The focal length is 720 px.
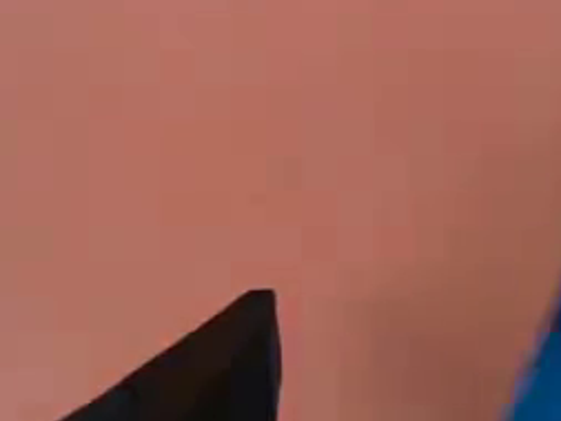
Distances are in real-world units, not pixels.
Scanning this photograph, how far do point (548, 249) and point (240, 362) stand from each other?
0.195 feet

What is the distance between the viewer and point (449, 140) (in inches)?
4.84

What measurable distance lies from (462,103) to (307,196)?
0.114 ft

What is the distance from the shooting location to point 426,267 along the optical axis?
0.413ft

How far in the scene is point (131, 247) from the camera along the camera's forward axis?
161 millimetres

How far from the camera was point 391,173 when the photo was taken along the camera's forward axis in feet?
0.422

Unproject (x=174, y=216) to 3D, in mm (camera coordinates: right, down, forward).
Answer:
(-22, 1, 155)

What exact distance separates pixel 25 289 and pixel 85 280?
19mm

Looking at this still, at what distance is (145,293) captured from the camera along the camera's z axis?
15.9cm

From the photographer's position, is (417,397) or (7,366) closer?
(417,397)

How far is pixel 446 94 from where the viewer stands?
0.403ft

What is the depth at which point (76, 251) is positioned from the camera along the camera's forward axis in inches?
6.67

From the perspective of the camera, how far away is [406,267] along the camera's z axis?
0.128m

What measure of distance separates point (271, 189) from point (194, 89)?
0.028 metres

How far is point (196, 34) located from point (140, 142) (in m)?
0.026

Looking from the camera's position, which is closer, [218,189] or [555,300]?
[555,300]

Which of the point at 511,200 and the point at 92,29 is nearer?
the point at 511,200

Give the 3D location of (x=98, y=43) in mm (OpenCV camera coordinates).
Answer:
(-39, -37, 165)

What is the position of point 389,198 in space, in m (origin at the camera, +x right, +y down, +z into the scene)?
(0.020, -0.002, 0.129)

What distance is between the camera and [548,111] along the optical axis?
4.48 inches

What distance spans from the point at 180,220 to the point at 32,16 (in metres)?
0.064
